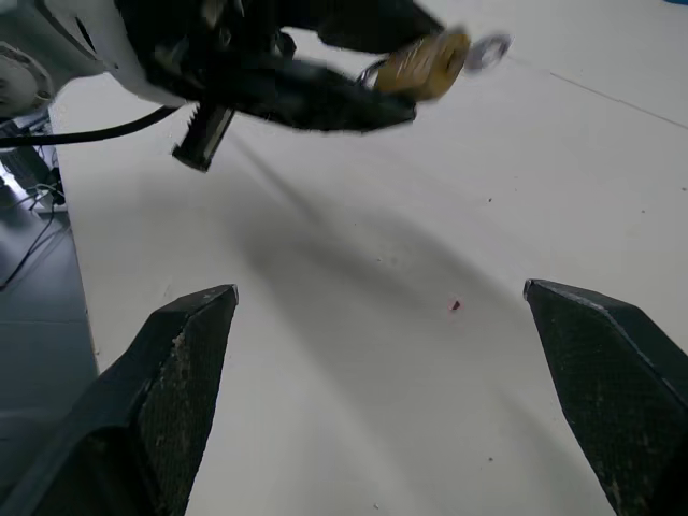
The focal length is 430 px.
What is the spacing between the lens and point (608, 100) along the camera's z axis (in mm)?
324

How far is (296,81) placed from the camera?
12.9 cm

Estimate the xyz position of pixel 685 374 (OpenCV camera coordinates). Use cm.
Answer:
(5.1, 1.7, 6.1)

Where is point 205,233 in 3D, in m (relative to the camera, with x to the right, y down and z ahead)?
(-0.080, -0.014, 0.254)

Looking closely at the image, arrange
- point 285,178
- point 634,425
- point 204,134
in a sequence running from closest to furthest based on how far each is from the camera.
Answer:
point 634,425
point 204,134
point 285,178

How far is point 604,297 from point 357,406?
11.4cm

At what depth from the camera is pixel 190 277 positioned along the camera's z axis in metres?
0.231

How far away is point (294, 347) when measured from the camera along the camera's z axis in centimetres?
19.4

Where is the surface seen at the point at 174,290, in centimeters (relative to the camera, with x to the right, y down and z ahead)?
(-8.8, 1.8, 22.5)

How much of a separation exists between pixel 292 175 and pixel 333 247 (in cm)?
7.5

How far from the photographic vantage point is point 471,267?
0.719 ft

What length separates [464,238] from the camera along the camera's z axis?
0.234m

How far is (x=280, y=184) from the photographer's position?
0.921 feet

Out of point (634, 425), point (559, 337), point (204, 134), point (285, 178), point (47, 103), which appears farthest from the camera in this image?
point (285, 178)

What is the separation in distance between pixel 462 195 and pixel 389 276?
0.080 meters

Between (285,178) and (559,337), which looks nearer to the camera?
(559,337)

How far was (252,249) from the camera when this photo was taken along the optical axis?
241 mm

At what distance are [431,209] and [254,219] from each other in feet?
0.351

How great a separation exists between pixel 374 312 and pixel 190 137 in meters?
0.112

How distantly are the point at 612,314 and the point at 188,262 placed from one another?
0.212 metres

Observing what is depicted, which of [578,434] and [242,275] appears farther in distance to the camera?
[242,275]

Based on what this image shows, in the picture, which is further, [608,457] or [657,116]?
[657,116]

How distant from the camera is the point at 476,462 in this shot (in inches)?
5.70
